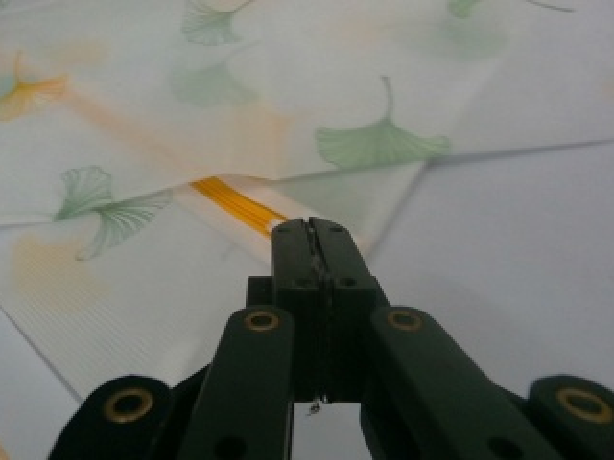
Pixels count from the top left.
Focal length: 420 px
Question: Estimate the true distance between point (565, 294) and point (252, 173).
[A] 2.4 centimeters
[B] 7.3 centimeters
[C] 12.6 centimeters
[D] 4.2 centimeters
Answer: [C]

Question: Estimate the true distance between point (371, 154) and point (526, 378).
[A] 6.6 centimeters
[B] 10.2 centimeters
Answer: [B]

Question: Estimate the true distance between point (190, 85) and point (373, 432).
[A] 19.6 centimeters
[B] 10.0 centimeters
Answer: [A]

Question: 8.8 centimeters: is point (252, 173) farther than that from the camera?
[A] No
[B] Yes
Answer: [B]

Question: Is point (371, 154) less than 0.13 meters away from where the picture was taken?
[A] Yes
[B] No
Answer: [B]

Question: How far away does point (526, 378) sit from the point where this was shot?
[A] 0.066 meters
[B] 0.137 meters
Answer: [B]

